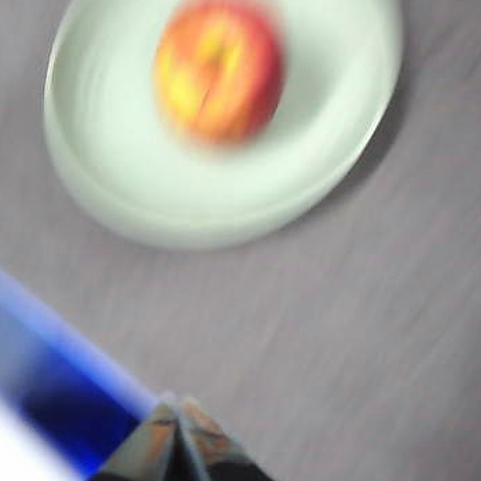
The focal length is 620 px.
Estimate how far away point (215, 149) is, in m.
0.37
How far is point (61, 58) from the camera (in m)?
0.41
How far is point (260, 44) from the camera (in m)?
0.31
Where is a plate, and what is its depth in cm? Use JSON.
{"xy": [165, 188], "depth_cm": 36.5}
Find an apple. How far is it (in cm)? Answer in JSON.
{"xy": [217, 72], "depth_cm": 31.1}
